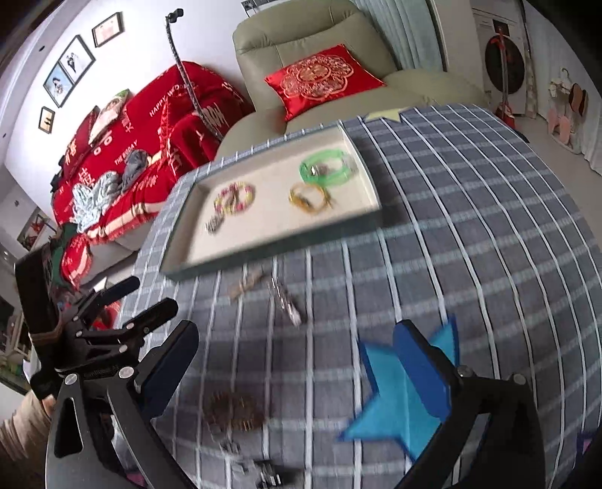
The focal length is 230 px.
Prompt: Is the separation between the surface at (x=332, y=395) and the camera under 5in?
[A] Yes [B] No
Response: [B] No

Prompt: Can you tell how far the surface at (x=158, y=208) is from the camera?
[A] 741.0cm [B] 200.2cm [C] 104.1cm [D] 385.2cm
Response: [C] 104.1cm

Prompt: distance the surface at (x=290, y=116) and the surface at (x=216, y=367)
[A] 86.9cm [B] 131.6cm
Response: [A] 86.9cm

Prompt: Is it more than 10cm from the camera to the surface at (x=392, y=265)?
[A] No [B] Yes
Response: [B] Yes

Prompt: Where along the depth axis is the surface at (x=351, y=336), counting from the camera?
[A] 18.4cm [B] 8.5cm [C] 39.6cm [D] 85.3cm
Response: [A] 18.4cm

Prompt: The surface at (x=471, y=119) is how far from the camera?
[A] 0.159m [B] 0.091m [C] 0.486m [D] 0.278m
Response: [D] 0.278m

